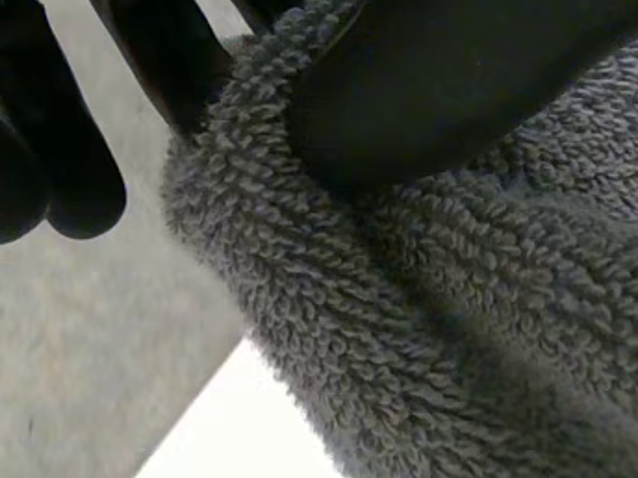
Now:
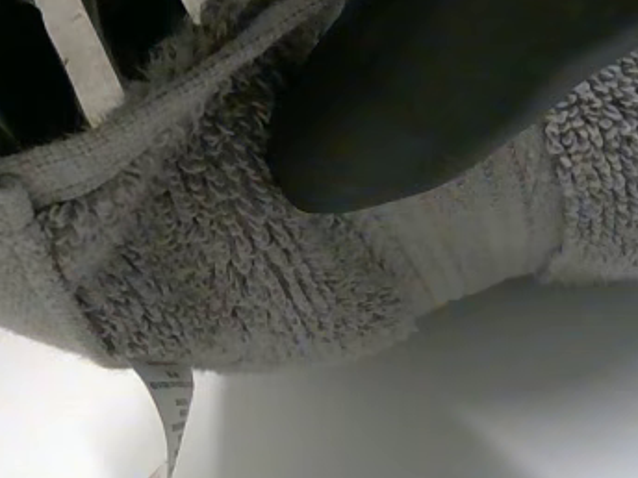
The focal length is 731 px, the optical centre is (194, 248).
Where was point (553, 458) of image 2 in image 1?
out of view
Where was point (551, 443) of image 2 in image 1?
out of view
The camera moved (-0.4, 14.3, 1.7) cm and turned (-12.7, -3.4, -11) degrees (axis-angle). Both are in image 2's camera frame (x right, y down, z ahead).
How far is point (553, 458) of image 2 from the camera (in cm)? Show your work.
Match in image 1: out of view, so can't triangulate
Depth ≈ 17.1 cm
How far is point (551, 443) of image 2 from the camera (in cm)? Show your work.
Match in image 1: out of view, so can't triangulate
Depth ≈ 17.4 cm
